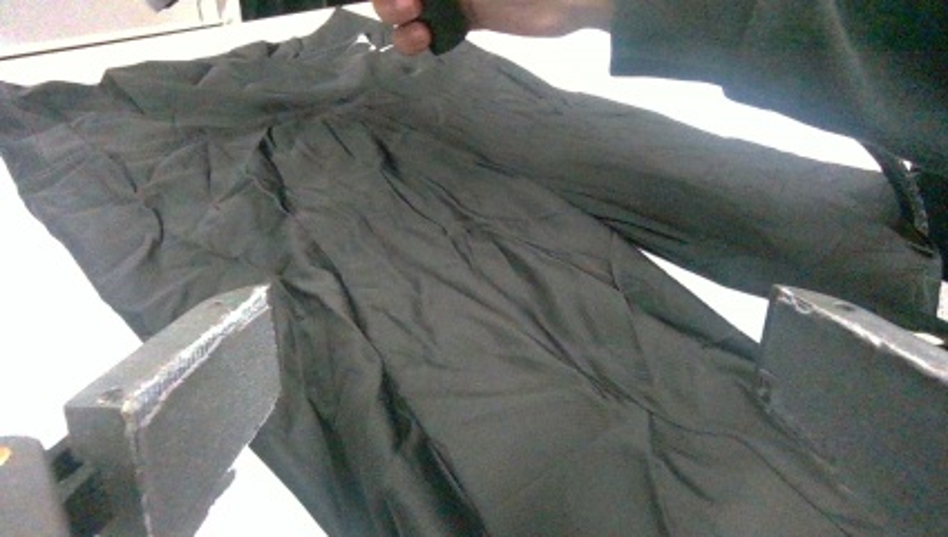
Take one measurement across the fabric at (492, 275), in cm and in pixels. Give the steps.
Physical span ≈ 43.1 cm
Endpoints: (88, 275), (935, 275)
Span in the image = 935 − 88 = 847 px
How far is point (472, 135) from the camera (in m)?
0.325
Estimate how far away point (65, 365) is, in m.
0.166
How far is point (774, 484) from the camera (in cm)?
16.6
